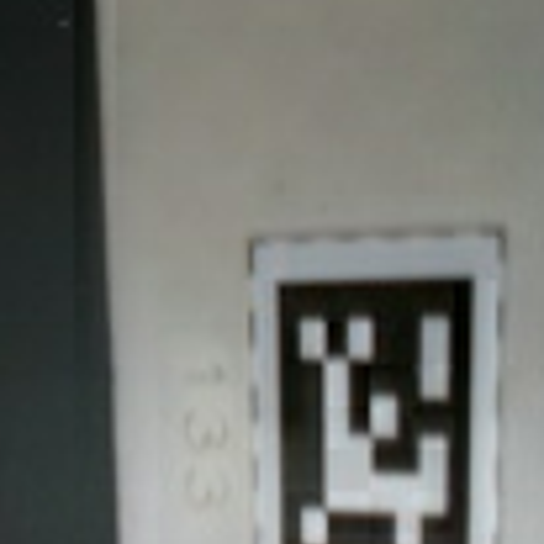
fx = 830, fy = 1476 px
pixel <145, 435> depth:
9.0 cm
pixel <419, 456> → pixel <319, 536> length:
1.1 cm
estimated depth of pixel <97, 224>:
26.7 cm
